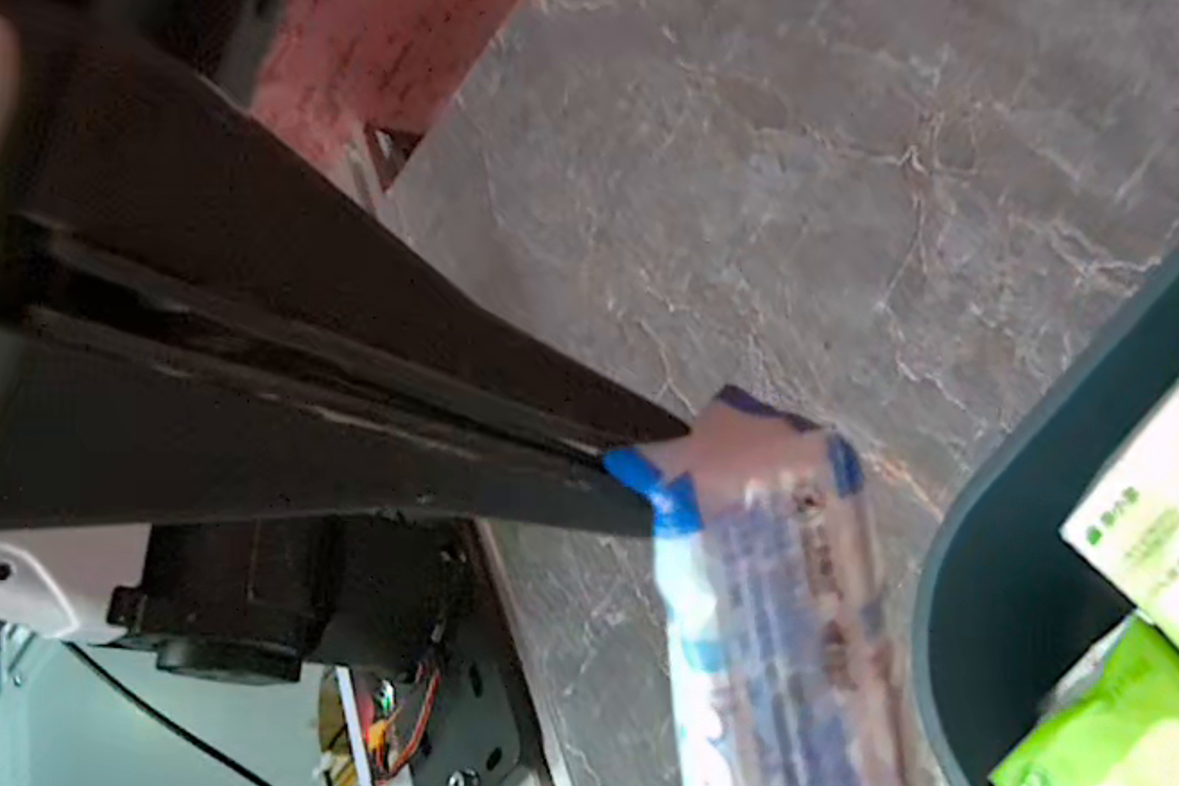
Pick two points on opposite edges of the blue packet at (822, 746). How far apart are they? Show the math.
Physical span ≈ 2.5 cm
Opposite edges: (681, 777), (907, 728)
Span in the image = √((907 - 681)² + (777 - 728)²) = 231 px
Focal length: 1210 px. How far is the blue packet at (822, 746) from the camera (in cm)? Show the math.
Distance from the camera = focal length × physical span / span in the image = 1210 × 2.5 / 231 = 13.1 cm
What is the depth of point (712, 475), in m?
0.123
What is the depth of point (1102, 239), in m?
0.378
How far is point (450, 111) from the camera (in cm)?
66.9
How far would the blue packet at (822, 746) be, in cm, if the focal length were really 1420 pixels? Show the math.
Distance from the camera = focal length × physical span / span in the image = 1420 × 2.5 / 231 = 15.4 cm
